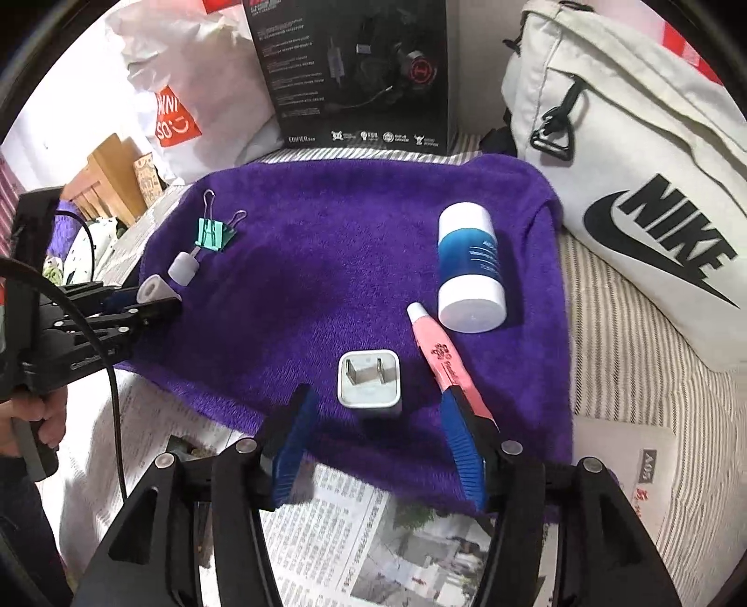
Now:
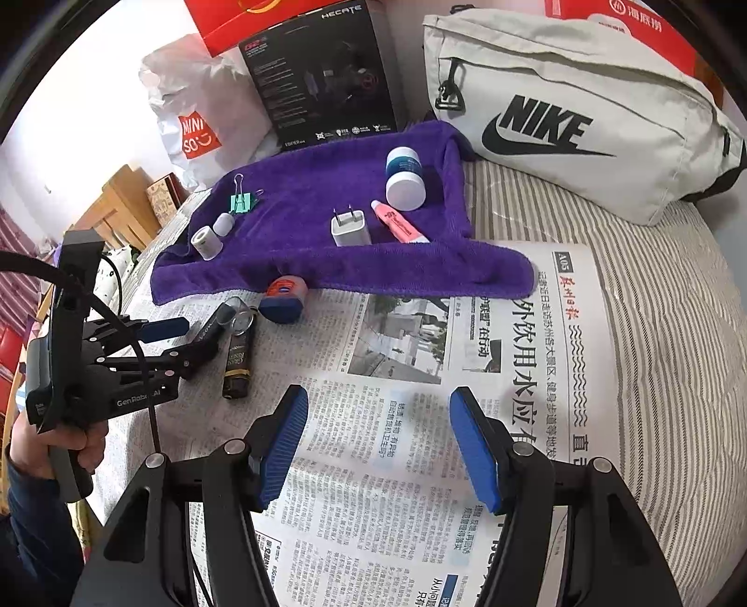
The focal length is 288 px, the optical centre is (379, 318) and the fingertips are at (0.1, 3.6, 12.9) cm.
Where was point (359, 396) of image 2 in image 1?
out of view
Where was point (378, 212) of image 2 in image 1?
[421, 338]
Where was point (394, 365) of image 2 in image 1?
[411, 597]
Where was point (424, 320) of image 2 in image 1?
[461, 547]
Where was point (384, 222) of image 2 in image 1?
[430, 363]
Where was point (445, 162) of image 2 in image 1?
[531, 248]
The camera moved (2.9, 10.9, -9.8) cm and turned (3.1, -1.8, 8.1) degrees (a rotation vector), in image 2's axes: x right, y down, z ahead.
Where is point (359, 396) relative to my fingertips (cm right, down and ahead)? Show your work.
In image 1: out of view, so can't triangulate
Estimated depth ≈ 17.3 cm
Right of the camera = (x - centre x) · depth / focal length = (359 - 379) · 17.3 / 288 = -1.2 cm
Down from the camera = (y - centre y) · depth / focal length = (396 - 318) · 17.3 / 288 = 4.7 cm
From the fingertips = (right, down, depth) - fingertips = (-1.2, 4.7, 17.3) - (0.1, 3.6, 12.9) = (-1.3, 1.1, 4.4) cm
Between the fingers? no
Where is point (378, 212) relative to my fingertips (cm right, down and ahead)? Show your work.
In image 1: (421, 338)
Lens distortion: small
With the camera's turn undone = (421, 338) rotated by (-3.1, 1.8, -8.1) degrees = (434, 347)
Disparity in y = 347 - 212 = 135 px
Pixels from centre = 347 - 318 = 29 px
Depth = (focal length · move down - pixels from centre · move ahead) / disparity = (288 · 10.9 - 29 · (-9.8)) / 135 = (3139.2 - (-284.2)) / 135 = 3423.4 / 135 = 25.4 cm
Right of the camera ≈ 0.0 cm
Down from the camera ≈ -9.7 cm
From the fingertips = (right, down, depth) - fingertips = (0.0, -9.7, 25.4) - (0.1, 3.6, 12.9) = (-0.1, -13.3, 12.5) cm
Between the fingers? no
